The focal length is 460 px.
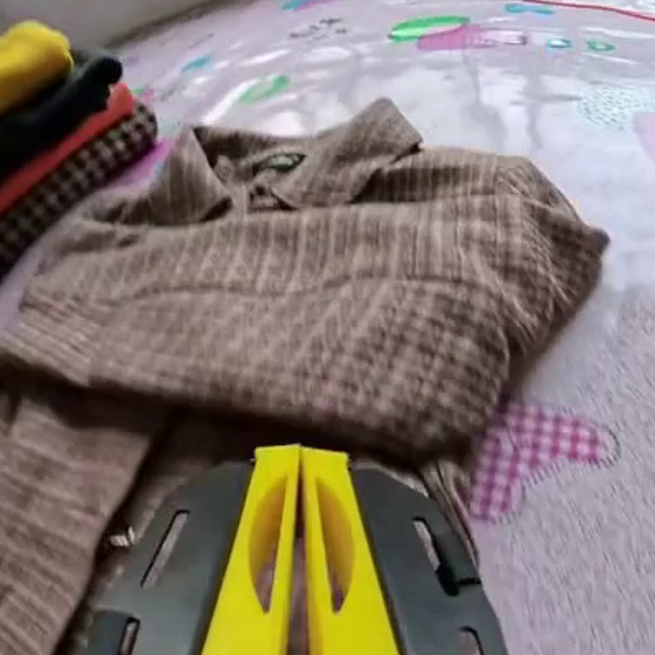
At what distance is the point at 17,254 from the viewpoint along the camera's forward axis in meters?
0.599

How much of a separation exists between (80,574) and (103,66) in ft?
2.033

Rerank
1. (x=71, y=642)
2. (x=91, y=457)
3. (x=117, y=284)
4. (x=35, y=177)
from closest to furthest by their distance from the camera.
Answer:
(x=71, y=642)
(x=91, y=457)
(x=117, y=284)
(x=35, y=177)

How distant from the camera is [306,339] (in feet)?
0.842

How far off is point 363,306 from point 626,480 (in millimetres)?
175

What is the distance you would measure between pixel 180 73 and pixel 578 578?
1.153 meters

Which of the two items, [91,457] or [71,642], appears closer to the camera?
[71,642]

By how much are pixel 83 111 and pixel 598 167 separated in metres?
0.622

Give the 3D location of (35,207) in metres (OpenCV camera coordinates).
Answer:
(-0.414, -0.197, 0.595)

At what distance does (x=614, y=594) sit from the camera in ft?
0.588

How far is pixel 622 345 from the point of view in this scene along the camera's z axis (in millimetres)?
270

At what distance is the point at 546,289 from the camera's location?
0.267 m

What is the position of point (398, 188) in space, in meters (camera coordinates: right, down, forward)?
(0.058, -0.115, 0.381)

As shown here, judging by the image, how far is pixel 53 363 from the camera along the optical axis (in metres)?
0.341

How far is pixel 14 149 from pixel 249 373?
52.9 centimetres

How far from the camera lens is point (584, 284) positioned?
29.3cm

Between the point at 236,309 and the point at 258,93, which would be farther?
the point at 258,93

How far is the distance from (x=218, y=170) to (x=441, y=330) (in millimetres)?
361

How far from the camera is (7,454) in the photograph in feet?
1.038

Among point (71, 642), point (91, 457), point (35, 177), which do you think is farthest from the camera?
point (35, 177)

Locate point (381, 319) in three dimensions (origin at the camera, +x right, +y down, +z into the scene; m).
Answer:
(0.029, -0.005, 0.246)

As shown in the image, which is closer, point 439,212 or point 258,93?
point 439,212

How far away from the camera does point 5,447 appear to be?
327 mm
